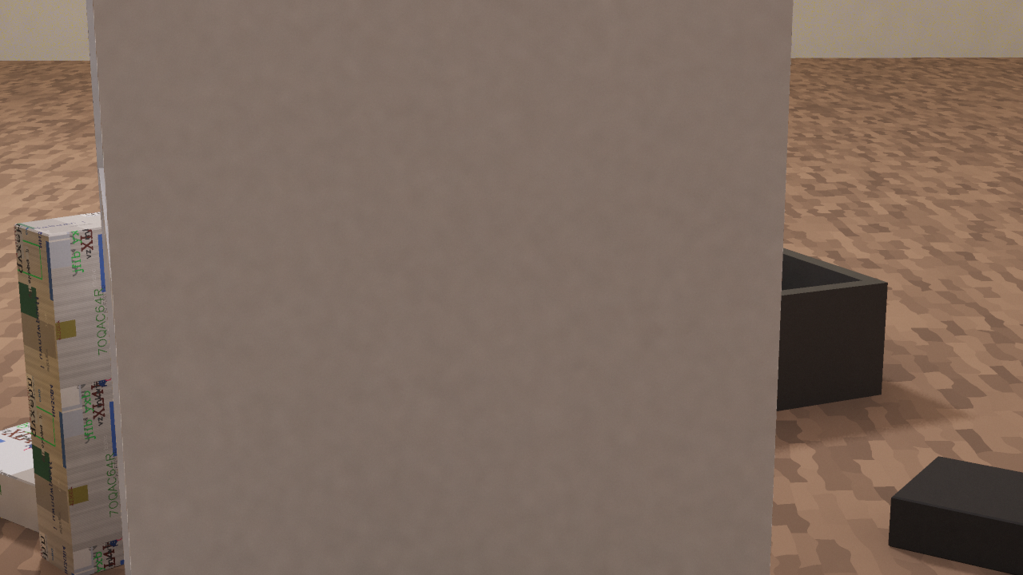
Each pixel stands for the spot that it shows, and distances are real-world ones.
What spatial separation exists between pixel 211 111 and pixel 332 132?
0.03 meters

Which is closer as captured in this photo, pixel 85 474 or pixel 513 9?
pixel 513 9

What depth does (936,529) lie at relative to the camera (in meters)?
0.73

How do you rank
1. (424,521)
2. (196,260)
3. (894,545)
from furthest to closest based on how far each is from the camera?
(894,545)
(424,521)
(196,260)

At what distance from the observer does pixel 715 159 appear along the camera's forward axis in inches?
15.50

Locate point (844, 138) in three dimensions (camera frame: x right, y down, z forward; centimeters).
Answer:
(46.8, -20.9, 212.5)

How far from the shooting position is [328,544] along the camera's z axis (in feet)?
1.28

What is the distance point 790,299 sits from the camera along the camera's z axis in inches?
36.84

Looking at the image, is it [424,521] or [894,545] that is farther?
[894,545]

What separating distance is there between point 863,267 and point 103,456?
81.5cm

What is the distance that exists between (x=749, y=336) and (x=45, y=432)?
0.41 m

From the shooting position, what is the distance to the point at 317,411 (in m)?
0.38

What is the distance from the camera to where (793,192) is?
1706 millimetres

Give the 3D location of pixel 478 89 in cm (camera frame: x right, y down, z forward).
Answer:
(-0.8, -4.9, 37.2)

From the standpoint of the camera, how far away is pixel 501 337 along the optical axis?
0.39 m

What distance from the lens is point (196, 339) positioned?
1.205 ft

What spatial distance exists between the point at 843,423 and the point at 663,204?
0.57m

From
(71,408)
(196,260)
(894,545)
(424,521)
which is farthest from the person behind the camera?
(894,545)

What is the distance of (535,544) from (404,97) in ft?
0.41

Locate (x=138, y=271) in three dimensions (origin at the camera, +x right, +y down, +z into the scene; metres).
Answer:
(-0.089, -0.004, 0.360)

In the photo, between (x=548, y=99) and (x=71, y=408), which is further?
(x=71, y=408)

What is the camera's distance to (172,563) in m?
0.38

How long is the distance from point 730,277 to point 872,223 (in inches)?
46.25
